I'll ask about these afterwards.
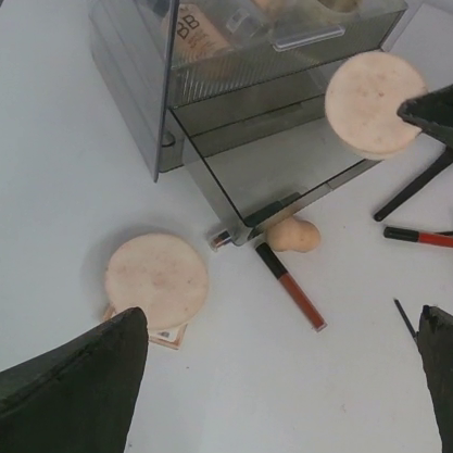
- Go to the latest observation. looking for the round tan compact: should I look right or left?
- Right
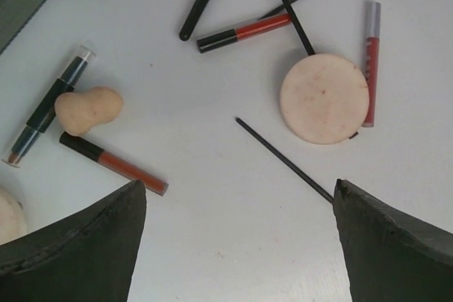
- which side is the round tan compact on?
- Right
